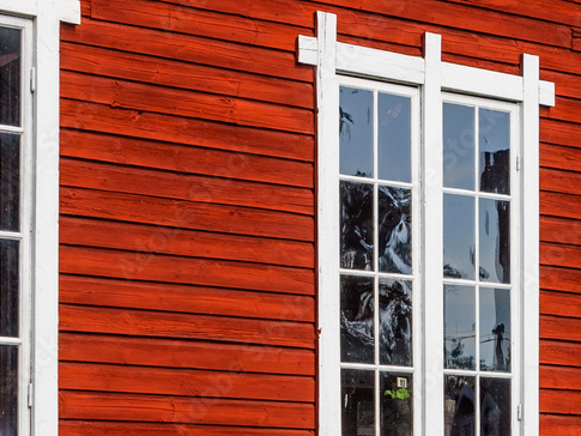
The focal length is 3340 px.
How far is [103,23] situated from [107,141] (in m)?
0.59

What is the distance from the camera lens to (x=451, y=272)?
1841 cm

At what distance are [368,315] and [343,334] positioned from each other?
299mm

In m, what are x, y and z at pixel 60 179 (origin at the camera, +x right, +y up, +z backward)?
(-1.07, 0.18, -15.60)

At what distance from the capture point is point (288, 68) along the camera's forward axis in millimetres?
17248

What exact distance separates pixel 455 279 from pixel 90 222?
328cm

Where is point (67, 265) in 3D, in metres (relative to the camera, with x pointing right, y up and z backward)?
(-1.04, -0.22, -15.55)

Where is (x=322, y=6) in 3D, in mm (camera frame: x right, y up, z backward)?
(171, 1116, -17622)

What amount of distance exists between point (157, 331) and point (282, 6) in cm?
217

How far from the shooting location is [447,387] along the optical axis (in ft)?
59.7

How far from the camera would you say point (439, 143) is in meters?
18.2

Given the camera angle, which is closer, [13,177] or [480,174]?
[13,177]

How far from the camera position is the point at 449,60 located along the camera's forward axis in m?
18.5

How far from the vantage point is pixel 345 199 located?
17.6 m

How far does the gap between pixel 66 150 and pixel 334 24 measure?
7.95ft

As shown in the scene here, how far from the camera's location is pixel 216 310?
53.9ft

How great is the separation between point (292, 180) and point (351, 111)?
78 cm

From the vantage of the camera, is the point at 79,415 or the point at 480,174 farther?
the point at 480,174

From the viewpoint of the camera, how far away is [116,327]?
621 inches

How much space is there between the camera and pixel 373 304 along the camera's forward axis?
1770cm
